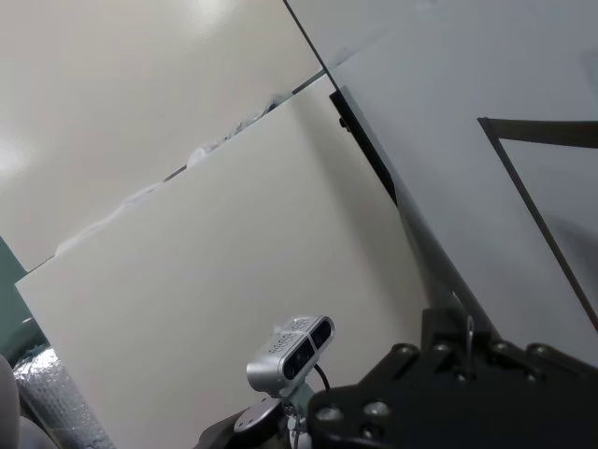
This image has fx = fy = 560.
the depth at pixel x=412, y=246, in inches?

41.2 in

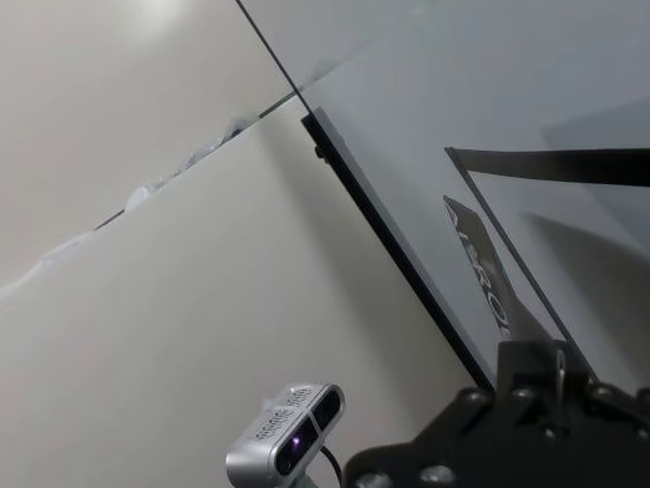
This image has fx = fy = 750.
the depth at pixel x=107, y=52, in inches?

47.0 in

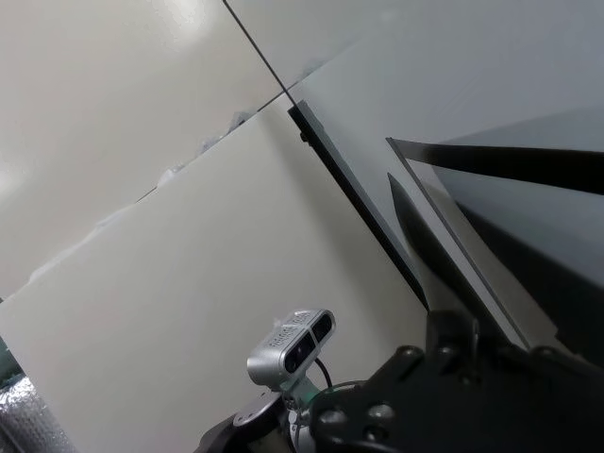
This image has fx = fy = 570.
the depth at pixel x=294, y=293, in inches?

41.1 in

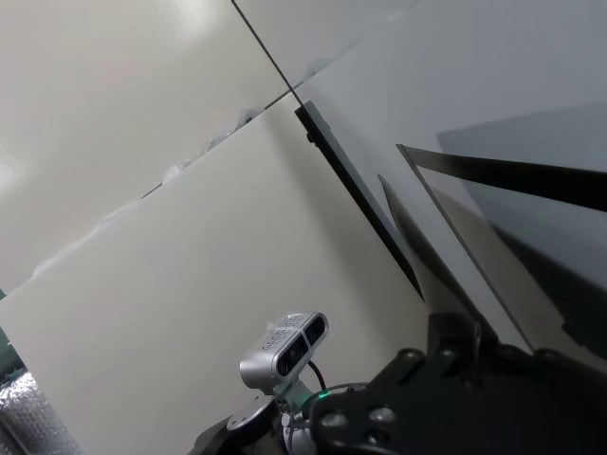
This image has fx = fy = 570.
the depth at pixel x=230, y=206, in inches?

40.9 in

